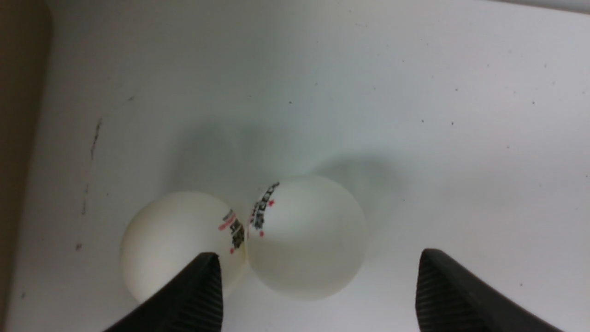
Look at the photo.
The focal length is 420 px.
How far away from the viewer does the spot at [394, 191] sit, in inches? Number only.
6.2

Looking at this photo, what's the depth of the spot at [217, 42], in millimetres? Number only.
162

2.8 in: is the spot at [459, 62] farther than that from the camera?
yes

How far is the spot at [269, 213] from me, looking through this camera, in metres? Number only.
0.124

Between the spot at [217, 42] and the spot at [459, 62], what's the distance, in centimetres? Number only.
9.3

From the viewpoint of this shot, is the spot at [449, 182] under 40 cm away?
yes

